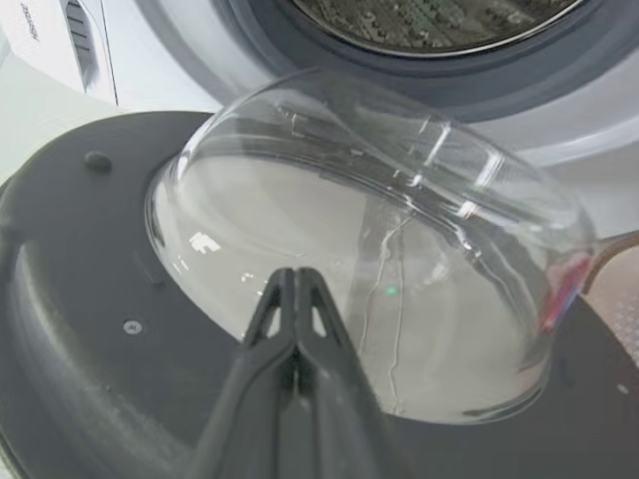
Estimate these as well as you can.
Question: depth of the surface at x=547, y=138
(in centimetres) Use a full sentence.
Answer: In camera coordinates, the surface at x=547, y=138 has a depth of 48 centimetres.

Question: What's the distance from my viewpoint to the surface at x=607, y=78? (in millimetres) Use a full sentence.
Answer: Relative to the camera, the surface at x=607, y=78 sits at a depth of 389 millimetres.

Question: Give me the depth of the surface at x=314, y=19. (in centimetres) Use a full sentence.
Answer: The estimated depth of the surface at x=314, y=19 from the camera is 50 centimetres.

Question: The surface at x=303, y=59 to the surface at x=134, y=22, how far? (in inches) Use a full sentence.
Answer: From the surface at x=303, y=59 to the surface at x=134, y=22 it is 7 inches.

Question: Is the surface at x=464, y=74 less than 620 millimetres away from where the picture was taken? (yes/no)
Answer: Yes.

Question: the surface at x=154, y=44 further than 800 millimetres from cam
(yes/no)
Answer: No.

